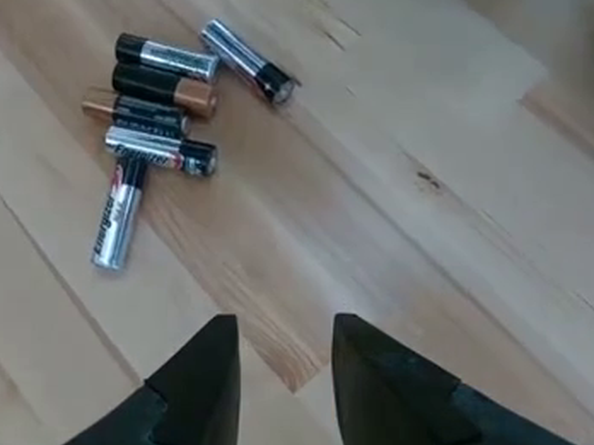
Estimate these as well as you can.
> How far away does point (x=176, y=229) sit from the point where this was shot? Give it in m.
0.238 m.
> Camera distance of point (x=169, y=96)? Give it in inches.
9.6 in.
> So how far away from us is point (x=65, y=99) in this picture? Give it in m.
0.259 m.
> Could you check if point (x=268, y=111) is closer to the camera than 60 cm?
Yes.
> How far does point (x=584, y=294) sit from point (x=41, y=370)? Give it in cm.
22.1 cm.
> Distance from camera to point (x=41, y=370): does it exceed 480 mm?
No.
